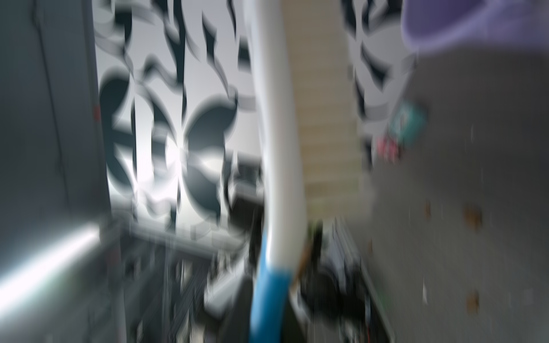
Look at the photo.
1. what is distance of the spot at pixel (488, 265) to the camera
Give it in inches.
9.0 in.
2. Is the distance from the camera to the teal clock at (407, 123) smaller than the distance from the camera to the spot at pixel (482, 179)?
No.
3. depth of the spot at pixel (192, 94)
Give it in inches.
24.5 in.
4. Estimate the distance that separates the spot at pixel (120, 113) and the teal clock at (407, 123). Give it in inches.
33.4 in.
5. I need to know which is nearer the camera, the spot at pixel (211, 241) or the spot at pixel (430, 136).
The spot at pixel (430, 136).
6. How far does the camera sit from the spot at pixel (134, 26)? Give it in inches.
22.7 in.
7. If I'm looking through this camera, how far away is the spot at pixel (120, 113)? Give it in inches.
26.4 in.
